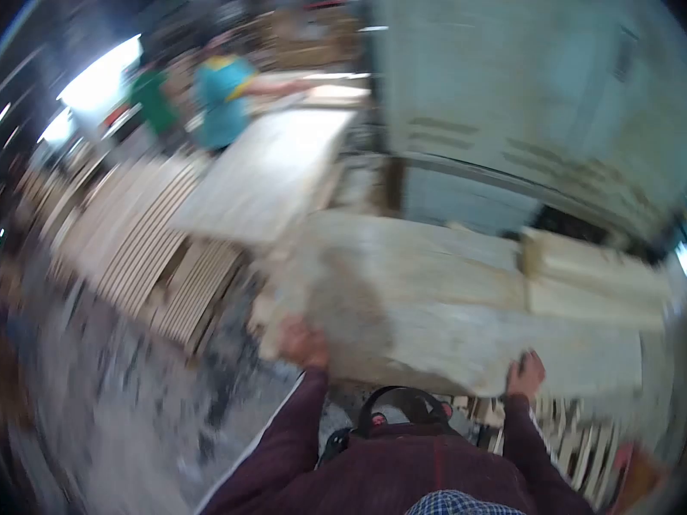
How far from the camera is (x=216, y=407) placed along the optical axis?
130.0cm

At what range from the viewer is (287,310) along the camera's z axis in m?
0.66

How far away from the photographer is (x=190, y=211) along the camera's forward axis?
3.527 feet

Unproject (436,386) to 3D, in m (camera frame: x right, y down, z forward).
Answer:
(0.215, 0.299, 0.532)

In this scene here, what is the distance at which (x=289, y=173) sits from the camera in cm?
92.4

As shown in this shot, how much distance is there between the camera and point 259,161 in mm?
1019

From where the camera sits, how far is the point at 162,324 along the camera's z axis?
1193 millimetres

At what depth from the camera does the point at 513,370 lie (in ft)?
1.66

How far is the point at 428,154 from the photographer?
0.72 metres

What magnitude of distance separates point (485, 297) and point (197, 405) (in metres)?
1.70

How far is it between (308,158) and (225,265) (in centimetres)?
86.2

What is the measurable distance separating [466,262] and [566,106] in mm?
522

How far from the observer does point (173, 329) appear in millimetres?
1287

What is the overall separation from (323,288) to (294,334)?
150 mm

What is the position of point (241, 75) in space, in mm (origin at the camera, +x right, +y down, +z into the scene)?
(-623, -1099, 1237)

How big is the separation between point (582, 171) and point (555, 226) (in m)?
0.30

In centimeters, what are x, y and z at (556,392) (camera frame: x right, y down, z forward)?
(53.3, 34.1, 43.6)

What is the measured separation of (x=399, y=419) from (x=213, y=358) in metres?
1.17
